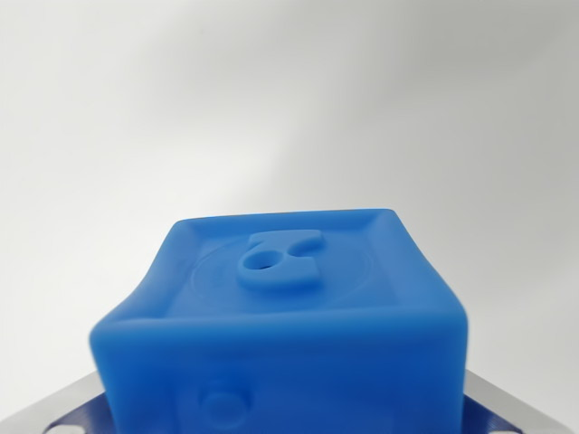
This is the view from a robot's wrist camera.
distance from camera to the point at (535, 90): 24.1 cm
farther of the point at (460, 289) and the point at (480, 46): The point at (460, 289)
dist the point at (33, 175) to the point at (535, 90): 27.4 cm
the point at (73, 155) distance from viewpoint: 25.3 cm
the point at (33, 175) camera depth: 25.7 cm
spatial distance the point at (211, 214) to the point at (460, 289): 15.4 cm
